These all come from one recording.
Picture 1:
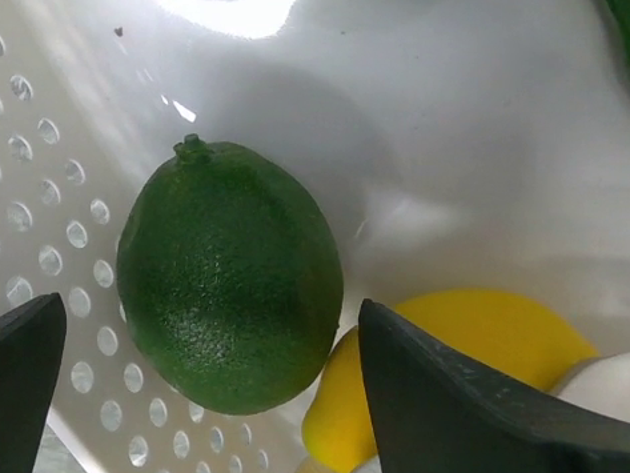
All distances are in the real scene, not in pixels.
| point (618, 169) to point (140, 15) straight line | 14.9 cm |
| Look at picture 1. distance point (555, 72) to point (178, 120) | 11.2 cm |
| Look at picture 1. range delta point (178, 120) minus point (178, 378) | 3.2 cm |
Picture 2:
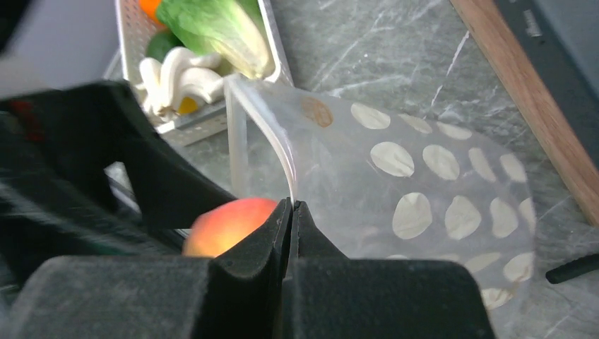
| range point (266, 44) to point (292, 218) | 29.1 cm |
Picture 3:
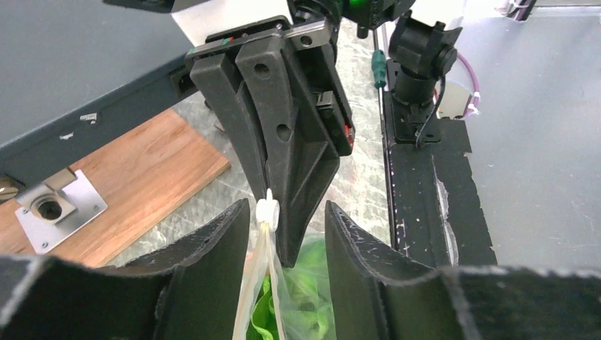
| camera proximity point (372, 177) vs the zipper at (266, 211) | the zipper at (266, 211) |
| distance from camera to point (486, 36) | 60.9 cm |
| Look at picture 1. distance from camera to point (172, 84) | 17.9 cm |
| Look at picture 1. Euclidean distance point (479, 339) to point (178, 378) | 8.3 cm |
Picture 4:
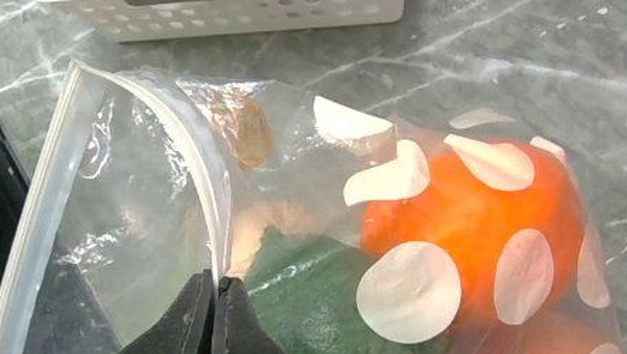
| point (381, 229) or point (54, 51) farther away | point (54, 51) |
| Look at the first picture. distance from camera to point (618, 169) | 18.1 cm |
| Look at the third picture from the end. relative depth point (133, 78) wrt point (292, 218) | 29.1 cm |
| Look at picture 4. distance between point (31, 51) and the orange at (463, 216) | 34.9 cm |
